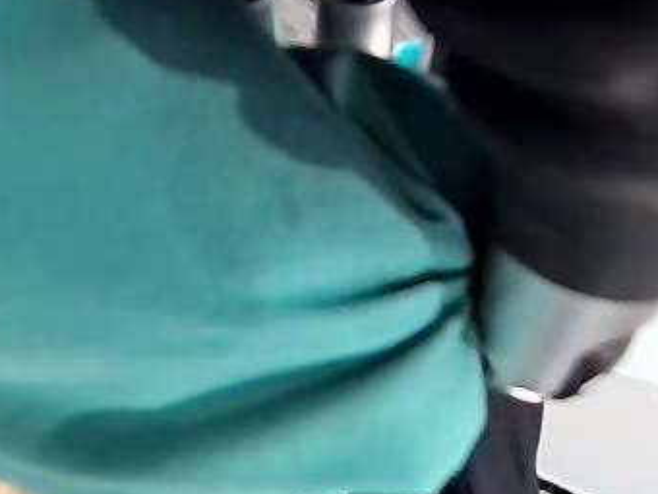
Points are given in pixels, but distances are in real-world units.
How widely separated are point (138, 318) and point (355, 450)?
0.035 metres

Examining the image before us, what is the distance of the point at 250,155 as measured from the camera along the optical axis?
6.9cm

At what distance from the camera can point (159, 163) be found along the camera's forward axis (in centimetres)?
6.8

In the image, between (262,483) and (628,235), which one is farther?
(262,483)

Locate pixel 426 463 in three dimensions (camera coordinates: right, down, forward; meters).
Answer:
(0.014, 0.031, 0.089)

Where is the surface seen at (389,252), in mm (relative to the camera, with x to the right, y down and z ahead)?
(7, 1, 72)

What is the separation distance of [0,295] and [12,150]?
17mm

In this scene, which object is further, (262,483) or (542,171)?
(262,483)

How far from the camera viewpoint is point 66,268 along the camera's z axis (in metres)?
0.071

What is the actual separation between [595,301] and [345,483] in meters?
0.044

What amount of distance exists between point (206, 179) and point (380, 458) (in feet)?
0.155

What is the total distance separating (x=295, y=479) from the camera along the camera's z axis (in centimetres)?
8.8

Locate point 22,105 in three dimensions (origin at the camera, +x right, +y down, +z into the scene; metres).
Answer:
(-0.035, -0.016, 0.066)

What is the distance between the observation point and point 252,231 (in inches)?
2.74

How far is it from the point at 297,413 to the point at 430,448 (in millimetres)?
21

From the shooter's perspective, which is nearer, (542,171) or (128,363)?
(542,171)

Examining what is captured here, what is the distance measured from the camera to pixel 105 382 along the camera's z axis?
0.270ft

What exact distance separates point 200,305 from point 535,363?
0.047 metres

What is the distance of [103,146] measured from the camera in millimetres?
67

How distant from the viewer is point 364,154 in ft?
0.233

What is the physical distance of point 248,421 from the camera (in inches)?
3.30
